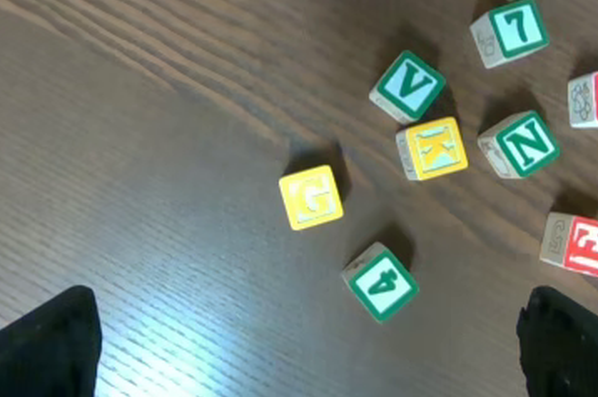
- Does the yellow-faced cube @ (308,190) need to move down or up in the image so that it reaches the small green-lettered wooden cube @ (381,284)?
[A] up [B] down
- B
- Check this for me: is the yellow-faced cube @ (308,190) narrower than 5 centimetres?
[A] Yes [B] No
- A
